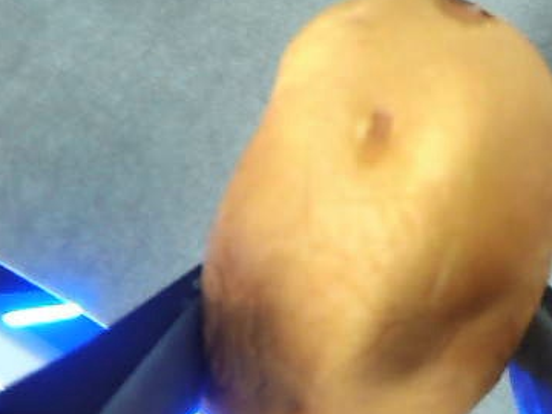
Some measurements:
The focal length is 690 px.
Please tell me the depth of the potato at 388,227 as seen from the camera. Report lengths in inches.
3.2 in

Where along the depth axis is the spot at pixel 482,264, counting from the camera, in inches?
3.4 in

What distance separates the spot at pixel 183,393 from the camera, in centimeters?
11.0 cm

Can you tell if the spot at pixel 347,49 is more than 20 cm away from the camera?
no

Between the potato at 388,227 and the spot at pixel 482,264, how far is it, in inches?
0.5 in

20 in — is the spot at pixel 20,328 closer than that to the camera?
yes

